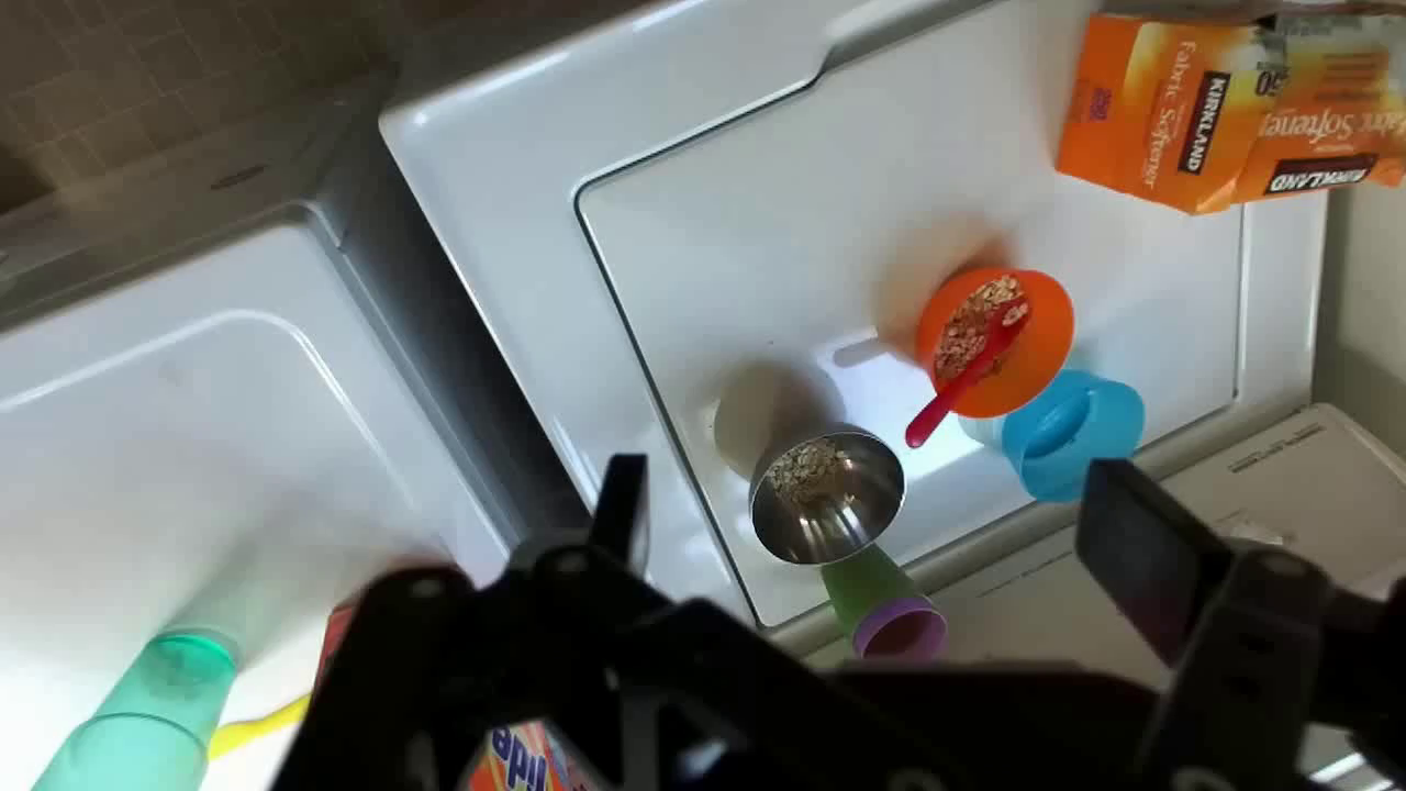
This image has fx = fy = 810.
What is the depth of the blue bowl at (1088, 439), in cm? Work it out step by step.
Physical span ≈ 11.6 cm
Opposite edges: (1019, 476), (1129, 387)
Apparent span = √((1129 − 1019)² + (476 − 387)²) = 141 px
Distance from the camera = focal length × physical span ÷ apparent span = 810 × 11.6 ÷ 141 = 66.6 cm
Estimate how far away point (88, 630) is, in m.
0.556
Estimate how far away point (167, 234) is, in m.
0.537
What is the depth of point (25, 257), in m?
0.673
